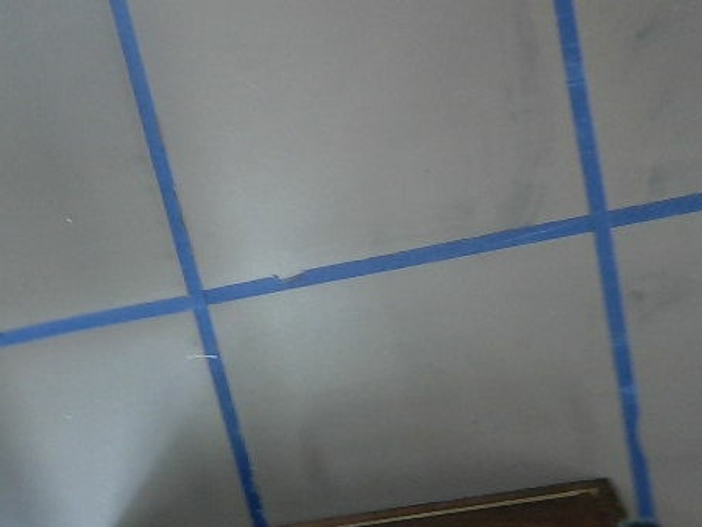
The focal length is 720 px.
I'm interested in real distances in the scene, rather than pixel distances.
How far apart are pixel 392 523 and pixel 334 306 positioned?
0.460 feet

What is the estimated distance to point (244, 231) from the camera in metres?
0.438

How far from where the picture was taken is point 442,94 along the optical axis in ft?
1.336

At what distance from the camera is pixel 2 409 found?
0.486 metres

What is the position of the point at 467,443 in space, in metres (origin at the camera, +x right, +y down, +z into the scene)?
(0.072, 0.113, 0.450)

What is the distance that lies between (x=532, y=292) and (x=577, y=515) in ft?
0.425

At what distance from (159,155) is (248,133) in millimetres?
57

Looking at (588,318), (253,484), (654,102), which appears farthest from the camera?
(253,484)

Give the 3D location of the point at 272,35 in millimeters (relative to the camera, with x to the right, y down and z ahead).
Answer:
(-45, -130, 412)

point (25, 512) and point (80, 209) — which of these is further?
point (25, 512)

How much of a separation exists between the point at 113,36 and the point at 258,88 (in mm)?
91

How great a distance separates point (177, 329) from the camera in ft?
1.500

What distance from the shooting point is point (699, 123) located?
0.394 m

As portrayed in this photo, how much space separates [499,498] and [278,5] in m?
0.322

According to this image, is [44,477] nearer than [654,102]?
No

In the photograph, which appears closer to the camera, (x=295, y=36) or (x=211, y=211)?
(x=295, y=36)

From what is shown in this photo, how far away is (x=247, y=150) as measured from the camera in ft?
1.402

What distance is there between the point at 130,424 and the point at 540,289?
27.9 cm

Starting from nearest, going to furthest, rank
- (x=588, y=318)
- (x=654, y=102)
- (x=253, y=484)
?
1. (x=654, y=102)
2. (x=588, y=318)
3. (x=253, y=484)

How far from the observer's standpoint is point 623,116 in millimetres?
398

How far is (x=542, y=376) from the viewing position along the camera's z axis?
435 millimetres

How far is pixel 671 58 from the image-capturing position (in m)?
0.389

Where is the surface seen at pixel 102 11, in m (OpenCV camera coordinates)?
(-0.145, -0.147, 0.420)
